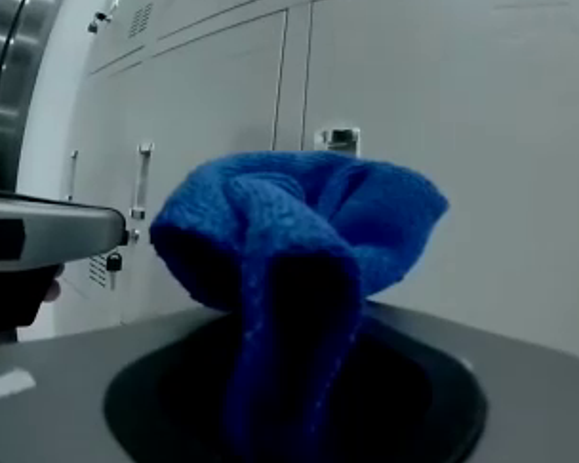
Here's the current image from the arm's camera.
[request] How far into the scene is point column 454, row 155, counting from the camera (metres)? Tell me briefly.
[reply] Measured from the camera, point column 454, row 155 is 0.188 m away.
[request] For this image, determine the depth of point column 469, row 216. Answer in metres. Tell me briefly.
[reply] Measured from the camera, point column 469, row 216 is 0.187 m away.
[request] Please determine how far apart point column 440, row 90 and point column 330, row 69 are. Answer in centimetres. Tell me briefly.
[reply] Straight-line distance, point column 440, row 90 to point column 330, row 69: 10.3 cm.
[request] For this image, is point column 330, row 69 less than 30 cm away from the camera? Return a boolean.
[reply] true
